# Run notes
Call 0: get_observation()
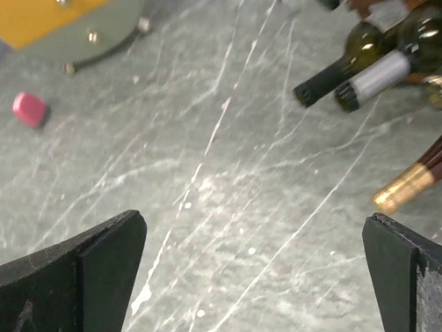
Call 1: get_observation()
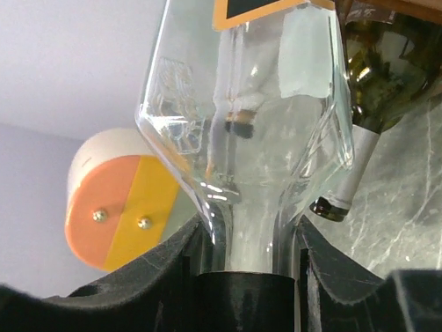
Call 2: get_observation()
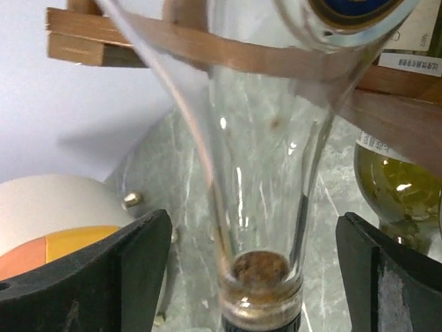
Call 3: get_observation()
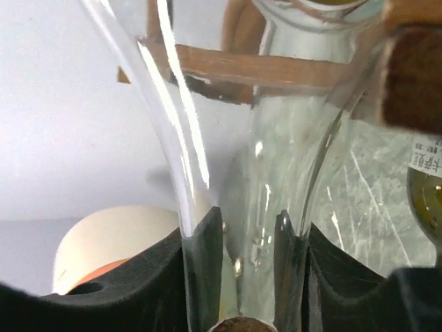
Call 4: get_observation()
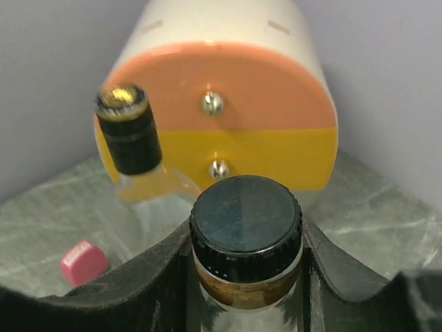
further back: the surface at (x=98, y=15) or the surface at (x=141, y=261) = The surface at (x=98, y=15)
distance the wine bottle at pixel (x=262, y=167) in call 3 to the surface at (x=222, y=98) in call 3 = 2.0cm
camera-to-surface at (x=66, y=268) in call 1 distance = 85.1cm
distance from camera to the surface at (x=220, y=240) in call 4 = 10.1cm
